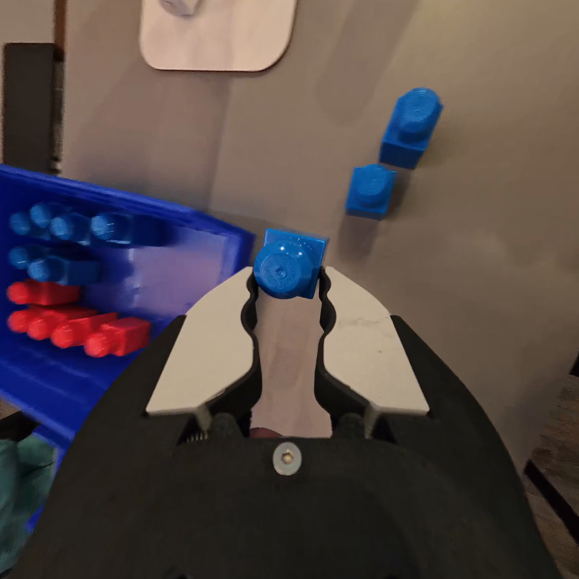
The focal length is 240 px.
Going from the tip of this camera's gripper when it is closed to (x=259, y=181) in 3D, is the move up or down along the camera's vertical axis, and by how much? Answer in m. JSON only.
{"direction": "up", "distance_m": 0.099}

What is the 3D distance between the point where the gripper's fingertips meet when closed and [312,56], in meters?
0.216

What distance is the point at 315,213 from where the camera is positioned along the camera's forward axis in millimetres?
236

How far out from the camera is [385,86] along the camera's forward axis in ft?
0.680

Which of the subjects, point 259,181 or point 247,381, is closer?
point 247,381

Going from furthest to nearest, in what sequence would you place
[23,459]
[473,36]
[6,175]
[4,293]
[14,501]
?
[23,459] → [14,501] → [4,293] → [6,175] → [473,36]

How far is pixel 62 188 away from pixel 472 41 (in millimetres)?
364

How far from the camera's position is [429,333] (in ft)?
0.720

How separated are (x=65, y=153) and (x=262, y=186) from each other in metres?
0.279

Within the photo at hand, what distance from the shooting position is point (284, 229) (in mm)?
247

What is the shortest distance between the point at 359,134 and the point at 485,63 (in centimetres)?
10.0

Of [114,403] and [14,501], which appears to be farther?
[14,501]

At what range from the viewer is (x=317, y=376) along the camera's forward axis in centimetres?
7.5

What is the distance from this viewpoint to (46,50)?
30.2 centimetres

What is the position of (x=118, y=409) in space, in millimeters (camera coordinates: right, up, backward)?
(-43, -30, -61)

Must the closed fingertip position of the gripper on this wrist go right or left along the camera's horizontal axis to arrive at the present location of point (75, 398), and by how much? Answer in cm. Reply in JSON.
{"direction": "left", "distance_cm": 21.8}

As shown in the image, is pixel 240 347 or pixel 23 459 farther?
pixel 23 459

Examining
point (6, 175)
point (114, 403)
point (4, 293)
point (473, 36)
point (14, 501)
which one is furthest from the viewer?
point (14, 501)

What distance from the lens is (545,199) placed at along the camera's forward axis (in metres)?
0.186

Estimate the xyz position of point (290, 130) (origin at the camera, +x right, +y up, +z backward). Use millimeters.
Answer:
(1, 153, -233)

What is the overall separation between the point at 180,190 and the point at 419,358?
0.949 feet

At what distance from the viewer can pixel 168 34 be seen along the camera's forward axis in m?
0.252

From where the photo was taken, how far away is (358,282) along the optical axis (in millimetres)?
232

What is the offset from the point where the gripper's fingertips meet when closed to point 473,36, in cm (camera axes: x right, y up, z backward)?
(14.1, 18.5, -4.4)

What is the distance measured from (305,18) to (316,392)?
0.310 m

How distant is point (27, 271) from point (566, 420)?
150.5 cm

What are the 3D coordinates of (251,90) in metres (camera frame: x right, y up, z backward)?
(-0.037, 0.195, -0.239)
